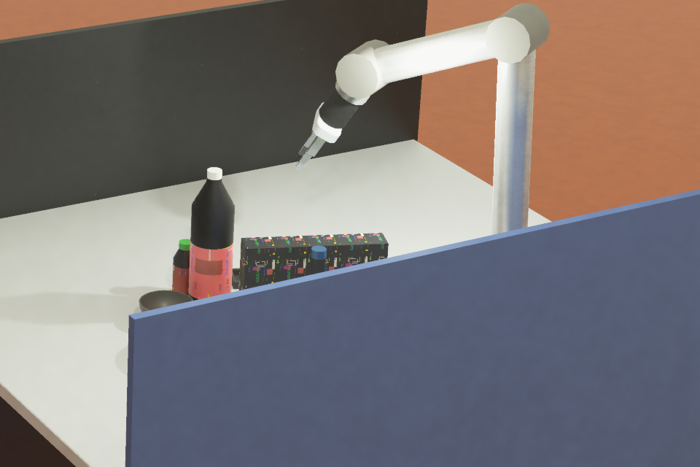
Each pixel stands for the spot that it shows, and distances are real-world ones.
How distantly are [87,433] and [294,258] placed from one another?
623 mm

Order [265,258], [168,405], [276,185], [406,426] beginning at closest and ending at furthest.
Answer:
[168,405], [406,426], [265,258], [276,185]

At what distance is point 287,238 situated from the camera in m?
5.117

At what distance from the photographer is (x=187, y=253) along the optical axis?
5234mm

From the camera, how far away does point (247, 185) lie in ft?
19.189

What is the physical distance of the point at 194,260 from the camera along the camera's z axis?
5.158 meters

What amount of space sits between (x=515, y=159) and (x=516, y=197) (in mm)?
84

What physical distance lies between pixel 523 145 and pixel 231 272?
652mm

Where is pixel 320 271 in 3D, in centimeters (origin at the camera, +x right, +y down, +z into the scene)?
(-5.8, 7.5, 498.4)

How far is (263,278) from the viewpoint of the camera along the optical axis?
5.097 metres

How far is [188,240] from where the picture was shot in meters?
5.248

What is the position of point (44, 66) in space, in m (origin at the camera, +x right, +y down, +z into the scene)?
(-0.665, -0.365, 5.513)

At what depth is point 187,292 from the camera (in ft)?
17.256

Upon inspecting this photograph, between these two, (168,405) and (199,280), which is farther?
(199,280)

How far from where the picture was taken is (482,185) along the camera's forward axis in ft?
19.457

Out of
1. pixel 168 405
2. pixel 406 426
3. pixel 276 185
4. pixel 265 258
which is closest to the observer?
pixel 168 405

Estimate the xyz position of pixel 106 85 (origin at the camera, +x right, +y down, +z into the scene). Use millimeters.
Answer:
(-542, -329, 5620)

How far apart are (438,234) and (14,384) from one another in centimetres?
118.4

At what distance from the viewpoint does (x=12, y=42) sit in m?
5.446

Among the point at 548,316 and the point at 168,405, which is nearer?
the point at 168,405

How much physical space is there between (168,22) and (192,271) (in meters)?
0.733

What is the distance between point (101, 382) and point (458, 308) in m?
0.721

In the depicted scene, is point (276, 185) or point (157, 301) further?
point (276, 185)
